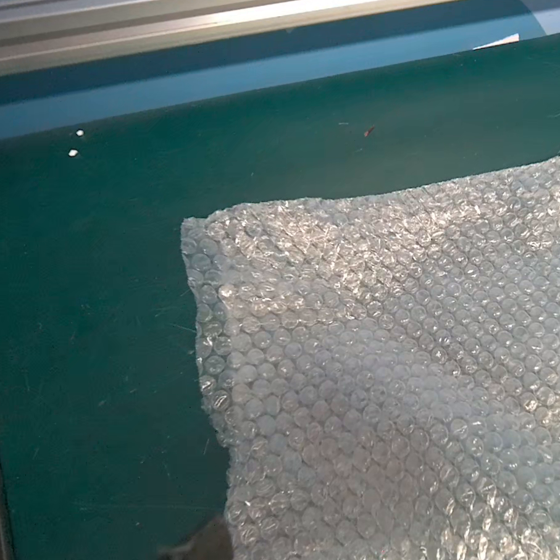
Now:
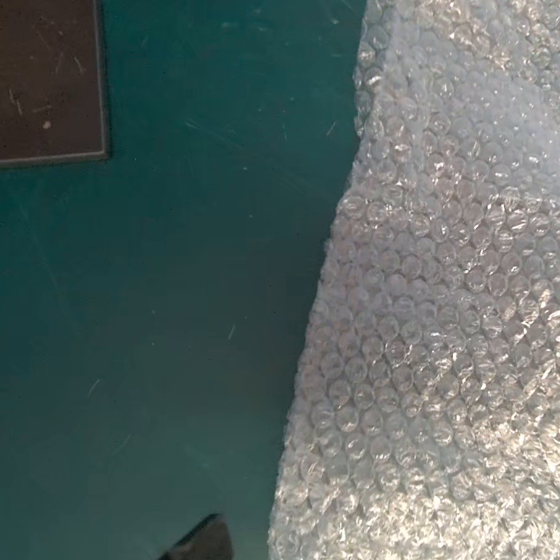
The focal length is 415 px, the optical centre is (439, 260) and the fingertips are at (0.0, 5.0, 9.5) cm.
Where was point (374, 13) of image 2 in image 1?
[205, 350]
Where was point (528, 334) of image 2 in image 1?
[426, 554]
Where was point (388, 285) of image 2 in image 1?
out of view
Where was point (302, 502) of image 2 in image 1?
out of view
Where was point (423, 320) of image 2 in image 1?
out of view
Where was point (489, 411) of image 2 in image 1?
out of view
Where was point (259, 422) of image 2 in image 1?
out of view
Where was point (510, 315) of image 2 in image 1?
[407, 547]
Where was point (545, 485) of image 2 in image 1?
out of view
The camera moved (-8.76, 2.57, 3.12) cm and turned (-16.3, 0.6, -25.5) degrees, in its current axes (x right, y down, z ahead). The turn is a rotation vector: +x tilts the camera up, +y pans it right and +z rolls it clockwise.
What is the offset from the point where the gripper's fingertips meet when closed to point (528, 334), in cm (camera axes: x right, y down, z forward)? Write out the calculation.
In image 1: (426, 554)
Lens distortion: small
With the camera's turn undone = (426, 554) rotated by (16.3, -0.6, 25.5) degrees = (338, 377)
Parallax in x = 338 - 528 = -190 px
Pixels from centre = 338 - 439 = -101 px
Depth = (focal length · move right - pixels from centre · move ahead) / parallax = (415 · (-8.76) - (-101) · 3.12) / (-190) = (-3635.4 - (-315.12)) / (-190) = -3320.28 / (-190) = 17.5 cm
Right of the camera ≈ 3.7 cm
Down from the camera ≈ 2.9 cm
From the fingertips = (right, down, depth) - fingertips = (3.7, 2.9, 17.5) - (0.0, 5.0, 9.5) = (3.7, -2.1, 8.0) cm
Between the fingers? no
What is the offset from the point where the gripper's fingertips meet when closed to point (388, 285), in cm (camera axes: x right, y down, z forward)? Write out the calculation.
In image 1: out of view, so can't triangulate
Estimated depth ≈ 17.2 cm
Right of the camera = (x - centre x) · depth / focal length = (388 - 439) · 17.2 / 415 = -2.1 cm
Down from the camera = (y - centre y) · depth / focal length = (285 - 260) · 17.2 / 415 = 1.0 cm
From the fingertips = (right, down, depth) - fingertips = (-2.1, 1.0, 17.2) - (0.0, 5.0, 9.5) = (-2.1, -4.0, 7.7) cm
Between the fingers? no
